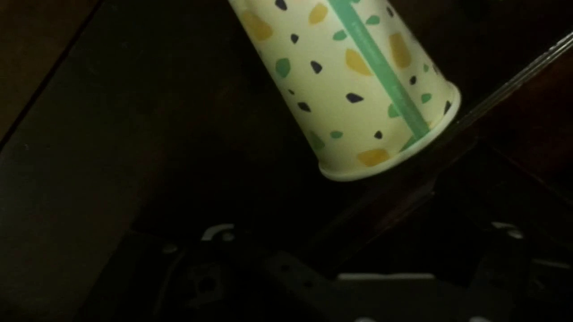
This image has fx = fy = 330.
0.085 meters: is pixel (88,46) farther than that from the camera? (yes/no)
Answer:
yes
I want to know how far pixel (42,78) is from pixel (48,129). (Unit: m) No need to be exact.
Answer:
0.04
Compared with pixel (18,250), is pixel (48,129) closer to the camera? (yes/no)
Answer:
yes
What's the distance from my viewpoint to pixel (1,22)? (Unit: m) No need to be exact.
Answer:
0.20
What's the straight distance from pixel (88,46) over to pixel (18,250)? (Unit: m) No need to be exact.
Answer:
0.19
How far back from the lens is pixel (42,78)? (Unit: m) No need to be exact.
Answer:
0.21
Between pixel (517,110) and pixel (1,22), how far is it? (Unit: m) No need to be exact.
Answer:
0.35
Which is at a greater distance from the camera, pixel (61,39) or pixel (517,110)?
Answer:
pixel (517,110)
